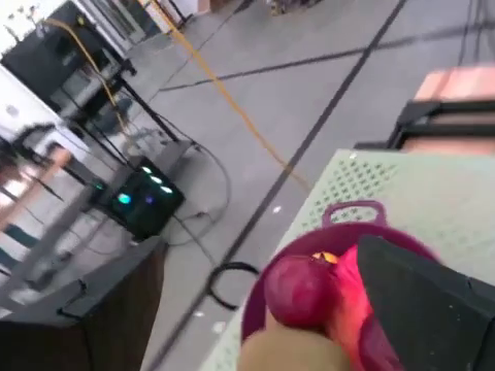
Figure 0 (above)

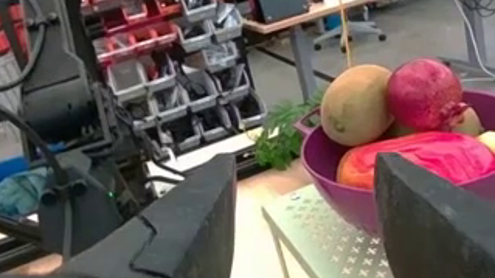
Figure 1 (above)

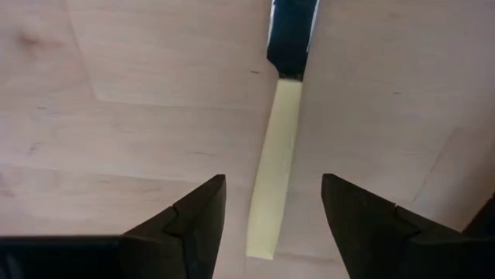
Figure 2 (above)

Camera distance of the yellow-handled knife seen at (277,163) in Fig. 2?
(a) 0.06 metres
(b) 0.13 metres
(b) 0.13 metres
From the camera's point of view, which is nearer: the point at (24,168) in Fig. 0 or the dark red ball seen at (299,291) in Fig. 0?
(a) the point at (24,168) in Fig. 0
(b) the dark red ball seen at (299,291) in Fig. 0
(b) the dark red ball seen at (299,291) in Fig. 0
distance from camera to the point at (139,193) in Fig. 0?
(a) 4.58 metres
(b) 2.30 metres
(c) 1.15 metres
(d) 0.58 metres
(b) 2.30 metres
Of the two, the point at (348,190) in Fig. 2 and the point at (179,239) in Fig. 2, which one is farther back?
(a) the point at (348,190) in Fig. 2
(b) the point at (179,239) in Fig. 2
(a) the point at (348,190) in Fig. 2
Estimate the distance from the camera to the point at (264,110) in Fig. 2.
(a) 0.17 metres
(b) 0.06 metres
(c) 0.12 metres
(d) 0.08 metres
(c) 0.12 metres
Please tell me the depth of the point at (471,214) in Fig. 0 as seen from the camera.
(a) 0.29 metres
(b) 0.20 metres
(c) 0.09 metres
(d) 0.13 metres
(a) 0.29 metres
